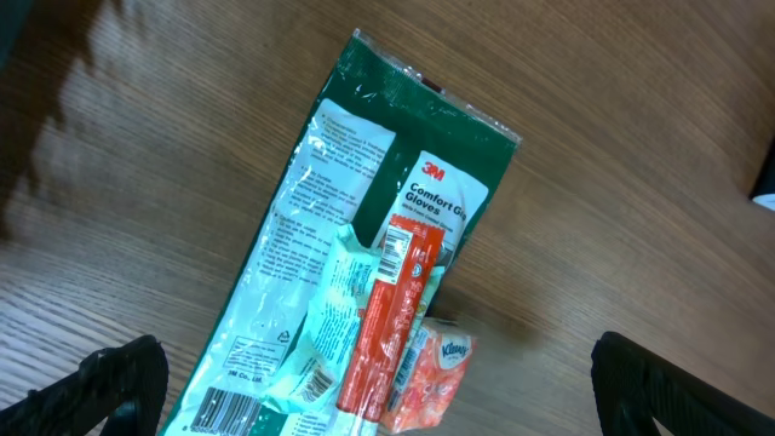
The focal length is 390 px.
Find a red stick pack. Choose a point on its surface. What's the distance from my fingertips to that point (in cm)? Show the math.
Where the fingertips would meet: at (384, 358), depth ≈ 9.5 cm
Red stick pack: at (413, 237), depth ≈ 23.0 cm
Ahead = object depth − fingertip depth = 23.0 − 9.5 = 13.5 cm
Right of the fingertips ≈ 1.6 cm
Down from the fingertips ≈ -2.3 cm
Straight-line distance = √(ahead² + right² + down²) = √(13.5² + 1.6² + (-2.3)²) = 13.8 cm
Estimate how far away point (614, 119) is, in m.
0.315
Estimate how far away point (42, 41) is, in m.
0.213
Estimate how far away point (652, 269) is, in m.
0.345
